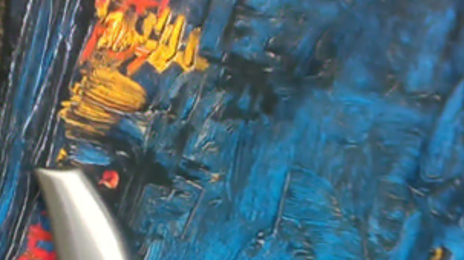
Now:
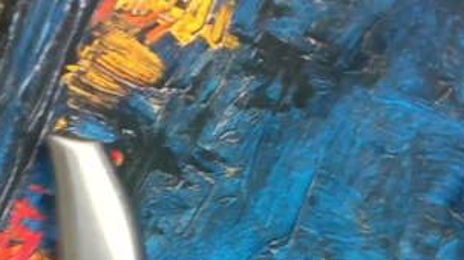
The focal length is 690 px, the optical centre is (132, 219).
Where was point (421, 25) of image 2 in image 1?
[365, 28]
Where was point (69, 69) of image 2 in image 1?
[64, 105]
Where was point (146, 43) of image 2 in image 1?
[127, 74]
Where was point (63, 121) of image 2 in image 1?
[63, 151]
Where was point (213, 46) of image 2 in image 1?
[186, 69]
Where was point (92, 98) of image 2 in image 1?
[86, 128]
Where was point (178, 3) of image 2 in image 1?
[151, 36]
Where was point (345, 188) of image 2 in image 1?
[316, 179]
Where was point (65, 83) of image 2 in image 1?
[61, 118]
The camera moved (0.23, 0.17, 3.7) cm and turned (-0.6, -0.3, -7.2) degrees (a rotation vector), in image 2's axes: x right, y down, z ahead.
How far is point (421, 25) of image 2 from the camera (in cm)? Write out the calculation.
Same point in image 1: (365, 28)
Lens distortion: small
With the camera's turn undone = (365, 28) rotated by (0.6, 0.3, 7.2) degrees = (392, 51)
Shift in x = 392 − 421 = -29 px
Pixels from centre = 392 − 132 = 260 px
Depth = (focal length × move right − pixels from centre × move ahead) ÷ shift = (690 × 0.23 − 260 × 3.7) ÷ (-29) = (158.7 − 962) ÷ (-29) = -803.3 ÷ (-29) = 27.7 cm
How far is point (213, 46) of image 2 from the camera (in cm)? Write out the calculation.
Same point in image 1: (186, 69)
Lens distortion: small
With the camera's turn undone = (186, 69) rotated by (0.6, 0.3, 7.2) degrees = (209, 70)
Shift in y = 70 − 46 = 24 px
Pixels from centre = 70 − 219 = -149 px
Depth = (focal length × move down − pixels from centre × move ahead) ÷ shift = (690 × 0.17 − (-149) × 3.7) ÷ 24 = (117.3 − (-551.3)) ÷ 24 = 668.6 ÷ 24 = 27.9 cm
